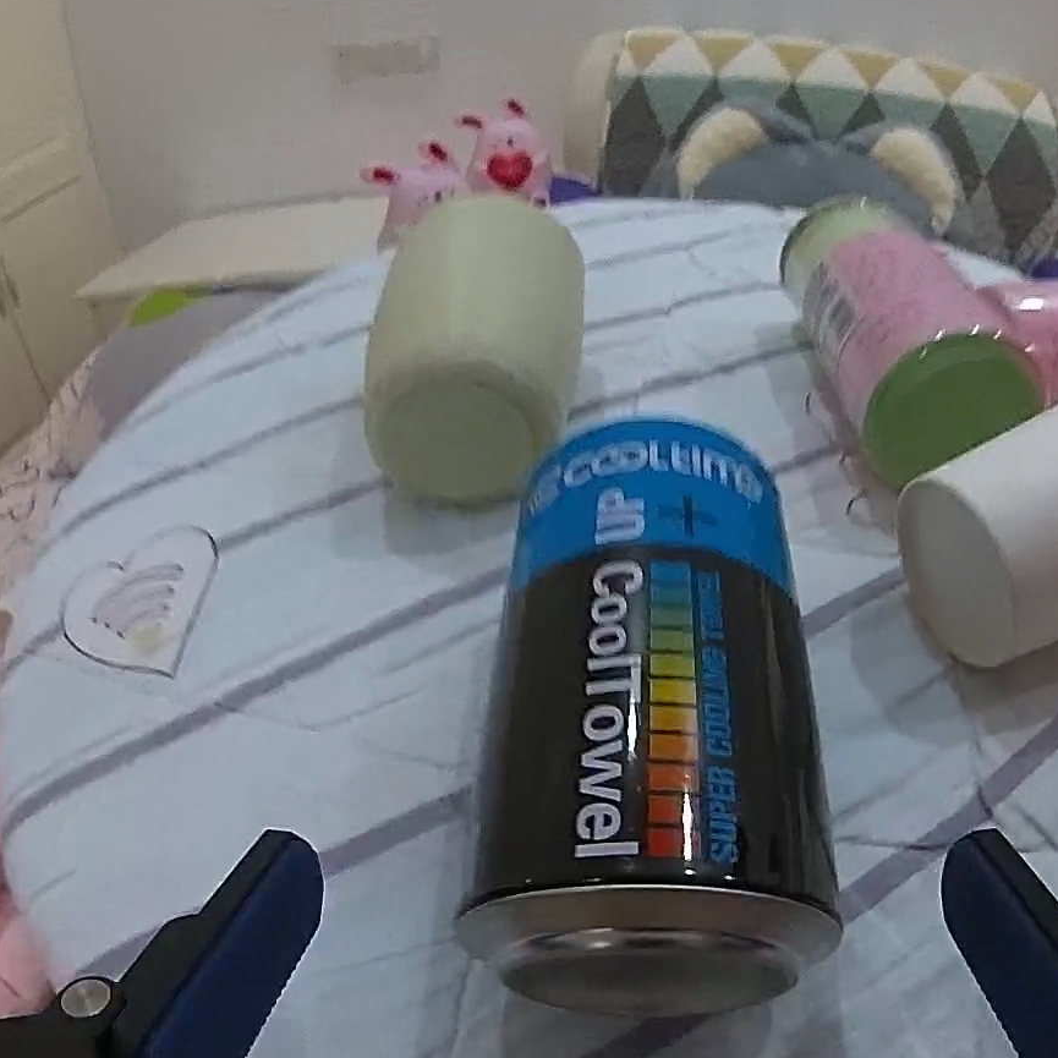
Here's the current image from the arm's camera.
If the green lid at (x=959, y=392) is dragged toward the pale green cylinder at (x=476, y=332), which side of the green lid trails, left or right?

right

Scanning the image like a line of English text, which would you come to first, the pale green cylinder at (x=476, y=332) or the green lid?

the pale green cylinder

